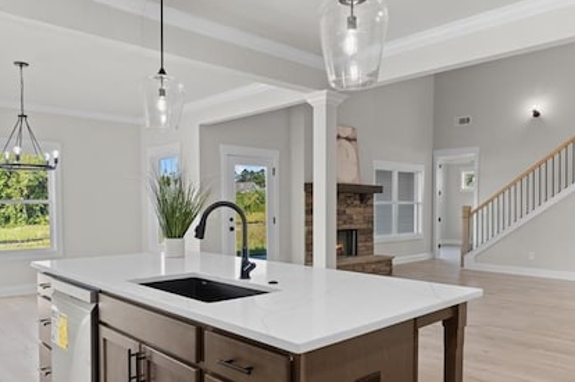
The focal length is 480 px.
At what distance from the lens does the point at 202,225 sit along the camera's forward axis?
2.48 metres

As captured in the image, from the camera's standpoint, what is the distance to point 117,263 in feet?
9.52

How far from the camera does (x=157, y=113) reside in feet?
10.6

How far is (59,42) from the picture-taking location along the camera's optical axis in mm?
4386

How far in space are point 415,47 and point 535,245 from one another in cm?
492

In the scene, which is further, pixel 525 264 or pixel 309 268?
pixel 525 264

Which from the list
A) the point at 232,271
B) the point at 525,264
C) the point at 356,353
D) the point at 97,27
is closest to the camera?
the point at 356,353

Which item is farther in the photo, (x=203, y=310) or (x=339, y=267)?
(x=339, y=267)

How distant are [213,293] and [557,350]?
9.89 feet

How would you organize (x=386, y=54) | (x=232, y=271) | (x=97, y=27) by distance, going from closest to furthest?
(x=232, y=271), (x=97, y=27), (x=386, y=54)

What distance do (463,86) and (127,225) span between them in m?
7.02

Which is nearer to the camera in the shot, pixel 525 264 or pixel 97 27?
pixel 97 27

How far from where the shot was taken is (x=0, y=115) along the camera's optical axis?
6625mm

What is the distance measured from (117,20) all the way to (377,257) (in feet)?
18.3

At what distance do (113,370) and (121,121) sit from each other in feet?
20.5

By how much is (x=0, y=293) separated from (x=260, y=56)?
482 centimetres

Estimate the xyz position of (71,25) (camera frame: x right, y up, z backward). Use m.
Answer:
(-1.47, 1.12, -3.41)

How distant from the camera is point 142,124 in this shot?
8088 millimetres

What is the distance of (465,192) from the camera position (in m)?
13.4

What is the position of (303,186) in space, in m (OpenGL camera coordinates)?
(0.26, 0.06, -7.64)

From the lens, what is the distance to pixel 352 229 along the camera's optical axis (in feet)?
26.8

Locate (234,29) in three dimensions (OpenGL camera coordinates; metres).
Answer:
(-0.46, 1.40, -4.32)

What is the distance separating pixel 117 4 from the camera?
3.61 meters
